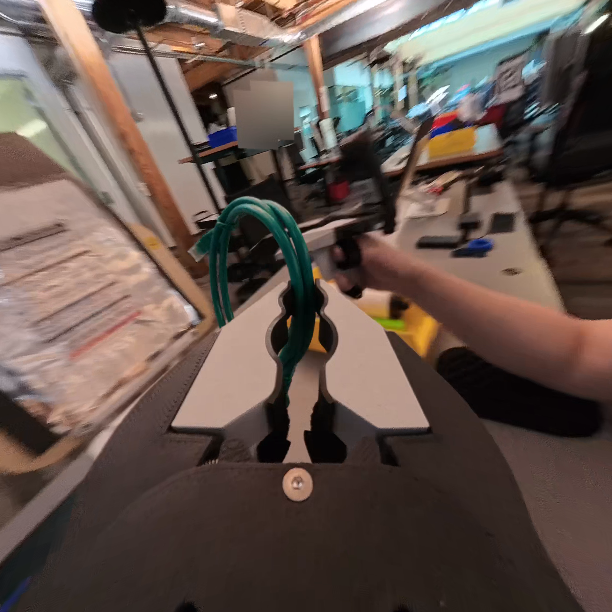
depth separation the spot at pixel 582,163 to the spot at pixel 159,55 ... 2.91 meters
the spot at pixel 396,548 camera distance ... 0.04 meters
line length the spot at pixel 582,163 to the spot at pixel 396,548 ... 2.37 meters
